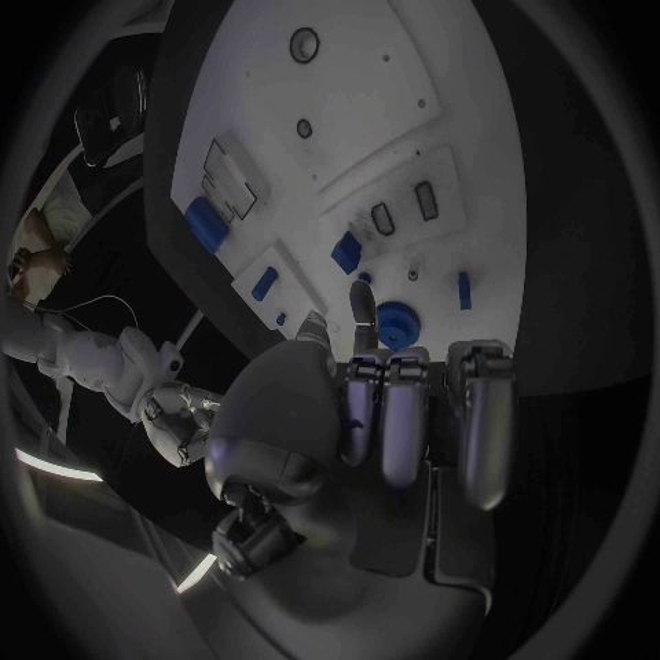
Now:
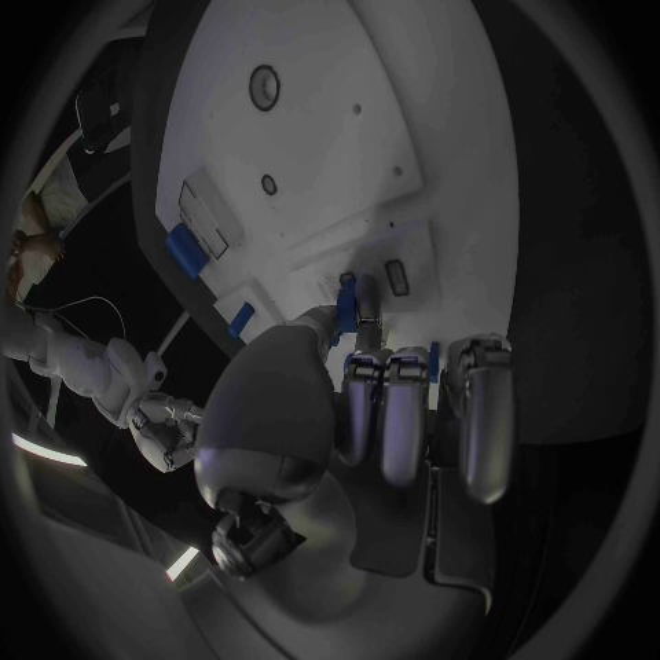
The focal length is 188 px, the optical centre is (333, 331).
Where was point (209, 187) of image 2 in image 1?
[237, 147]
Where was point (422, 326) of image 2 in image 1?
[451, 257]
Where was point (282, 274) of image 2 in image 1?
[309, 226]
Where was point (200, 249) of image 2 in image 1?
[220, 220]
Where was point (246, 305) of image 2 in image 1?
[269, 270]
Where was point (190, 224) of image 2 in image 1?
[212, 192]
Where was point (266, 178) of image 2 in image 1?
[301, 122]
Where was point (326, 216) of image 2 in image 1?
[360, 149]
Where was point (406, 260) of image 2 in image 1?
[434, 181]
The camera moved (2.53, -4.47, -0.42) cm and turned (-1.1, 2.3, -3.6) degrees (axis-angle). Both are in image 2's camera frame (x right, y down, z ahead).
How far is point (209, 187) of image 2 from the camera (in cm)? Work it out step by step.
Match in image 1: (237, 147)
Lens distortion: too large to triangulate
Estimated depth: about 13.1 cm
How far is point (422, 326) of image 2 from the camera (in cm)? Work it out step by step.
Match in image 1: (451, 257)
Lens distortion: too large to triangulate
Estimated depth: about 14.6 cm
